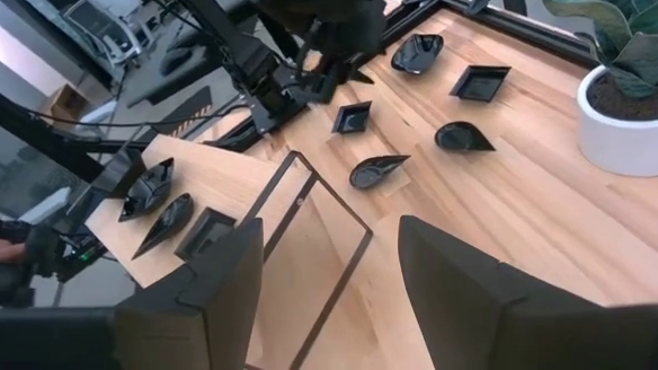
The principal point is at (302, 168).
Relative to the camera, what is the 3D location of the potted plant? Give three values in cm along the axes x forward, y left, z up.
Answer:
(33.6, -29.8, 7.2)
